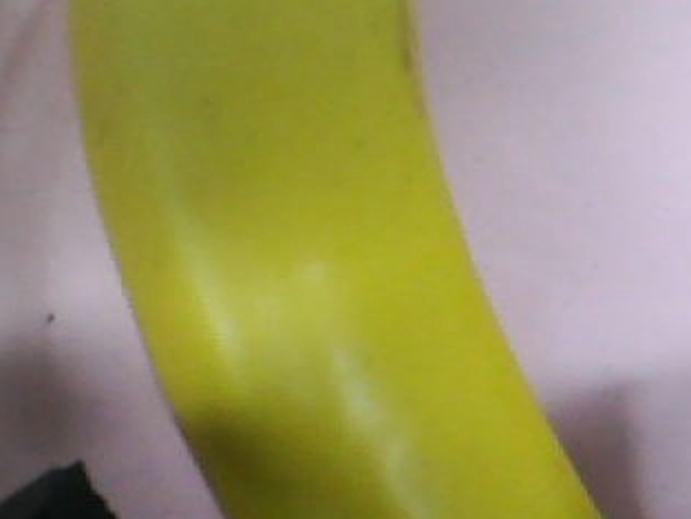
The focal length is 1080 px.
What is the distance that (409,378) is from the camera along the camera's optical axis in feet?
0.375

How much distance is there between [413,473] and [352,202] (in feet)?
0.097

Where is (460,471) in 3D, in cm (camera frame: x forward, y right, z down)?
(11.4, 1.2, 2.3)

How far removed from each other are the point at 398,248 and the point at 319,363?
15 millimetres

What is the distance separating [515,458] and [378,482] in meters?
0.016

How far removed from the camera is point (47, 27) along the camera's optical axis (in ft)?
0.487

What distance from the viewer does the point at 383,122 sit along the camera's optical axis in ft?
0.390

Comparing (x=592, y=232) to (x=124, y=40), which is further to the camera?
(x=592, y=232)

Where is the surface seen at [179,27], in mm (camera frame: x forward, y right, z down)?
(115, -17, -24)

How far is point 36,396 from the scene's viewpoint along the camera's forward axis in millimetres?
144

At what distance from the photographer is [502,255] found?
15.7cm

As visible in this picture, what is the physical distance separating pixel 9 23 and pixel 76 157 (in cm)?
1.8

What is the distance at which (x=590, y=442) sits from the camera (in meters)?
0.155

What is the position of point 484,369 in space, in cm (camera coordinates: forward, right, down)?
(11.9, 1.5, 1.2)

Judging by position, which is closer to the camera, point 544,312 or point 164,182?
point 164,182

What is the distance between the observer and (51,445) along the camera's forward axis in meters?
0.143

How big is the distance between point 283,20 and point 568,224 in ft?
0.202

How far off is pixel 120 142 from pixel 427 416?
4.3cm

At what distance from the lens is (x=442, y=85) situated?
15.9 centimetres

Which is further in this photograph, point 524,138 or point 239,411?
point 524,138

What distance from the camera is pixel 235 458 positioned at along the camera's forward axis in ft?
0.383
